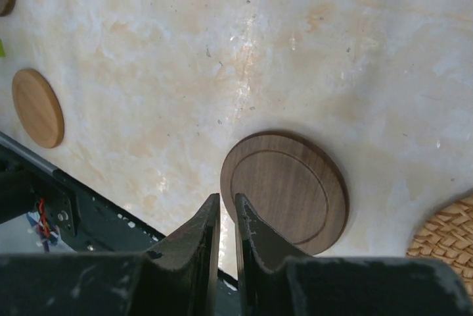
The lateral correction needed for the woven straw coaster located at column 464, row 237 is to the right.
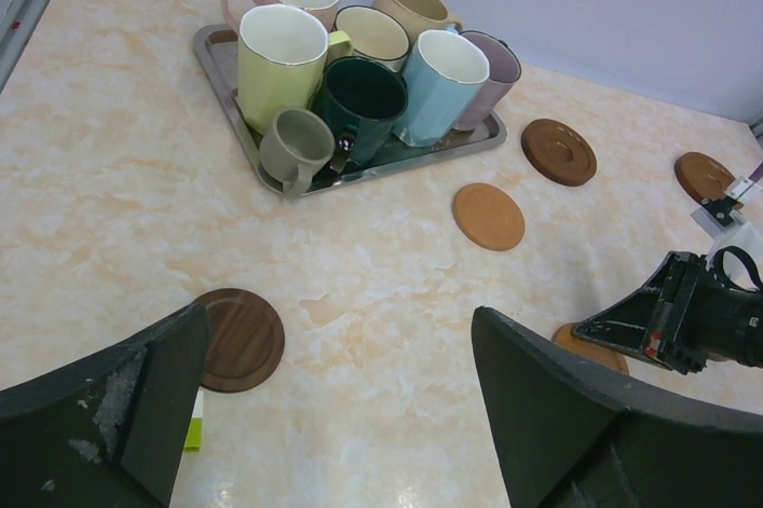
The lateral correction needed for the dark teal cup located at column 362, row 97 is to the right.
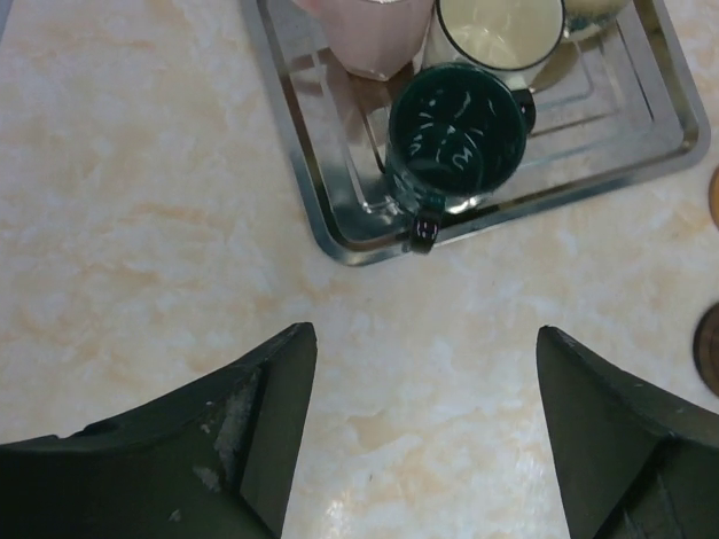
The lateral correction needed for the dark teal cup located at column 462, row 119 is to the right.
